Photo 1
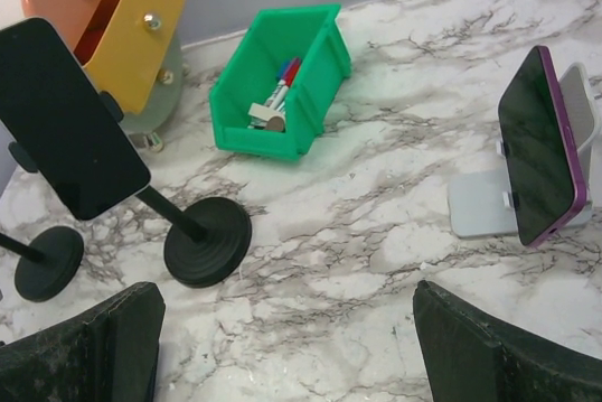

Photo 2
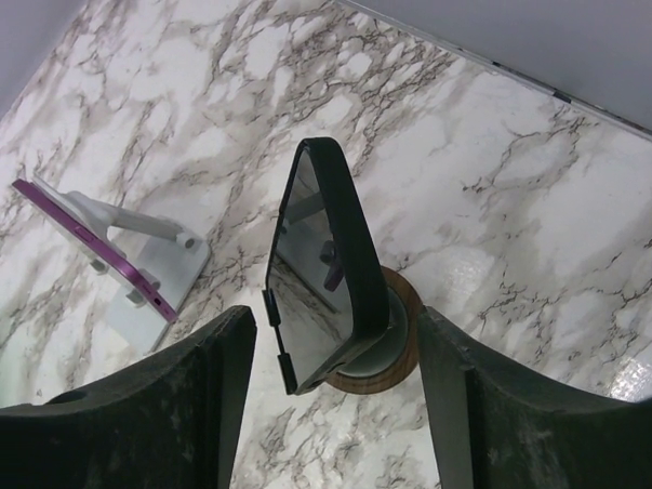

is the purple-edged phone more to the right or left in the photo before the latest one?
Right.
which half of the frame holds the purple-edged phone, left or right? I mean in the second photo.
Left.
